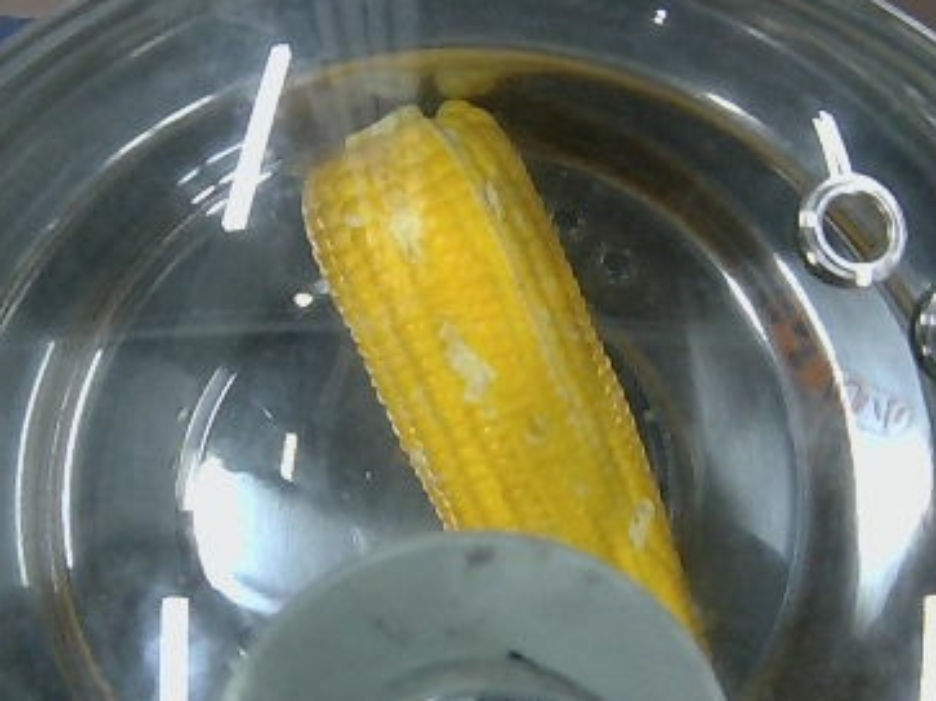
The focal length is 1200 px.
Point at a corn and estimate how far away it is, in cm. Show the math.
Position in the image: (437, 246)
Edge pixels: (401, 438), (602, 345)
Apparent span = √((602 − 401)² + (438 − 345)²) = 221 px
Real span ≈ 4.8 cm
Depth = focal length × real span / apparent span = 1200 × 4.8 / 221 = 26.1 cm
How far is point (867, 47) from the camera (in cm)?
19.7
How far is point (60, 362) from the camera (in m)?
0.263
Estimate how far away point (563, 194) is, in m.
0.281
